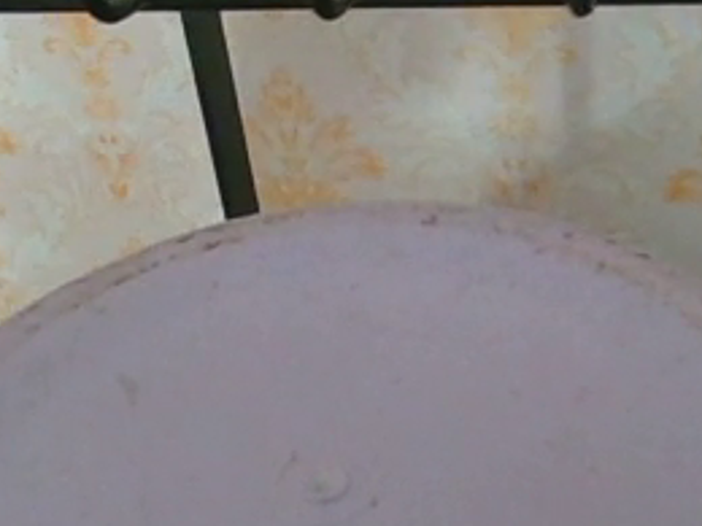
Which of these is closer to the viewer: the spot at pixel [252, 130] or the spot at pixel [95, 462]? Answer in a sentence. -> Weighing the spot at pixel [252, 130] against the spot at pixel [95, 462] for camera distance, the nearer is the spot at pixel [95, 462].
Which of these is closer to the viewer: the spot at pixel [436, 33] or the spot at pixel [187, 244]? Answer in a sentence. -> Weighing the spot at pixel [436, 33] against the spot at pixel [187, 244] for camera distance, the nearer is the spot at pixel [187, 244].
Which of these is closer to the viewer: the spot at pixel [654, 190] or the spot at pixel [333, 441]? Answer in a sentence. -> Weighing the spot at pixel [654, 190] against the spot at pixel [333, 441] for camera distance, the nearer is the spot at pixel [333, 441].
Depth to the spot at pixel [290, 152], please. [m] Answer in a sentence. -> The z-distance from the camera to the spot at pixel [290, 152] is 0.328 m.
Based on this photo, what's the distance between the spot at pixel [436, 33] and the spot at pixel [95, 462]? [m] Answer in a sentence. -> The distance from the spot at pixel [436, 33] to the spot at pixel [95, 462] is 0.241 m.
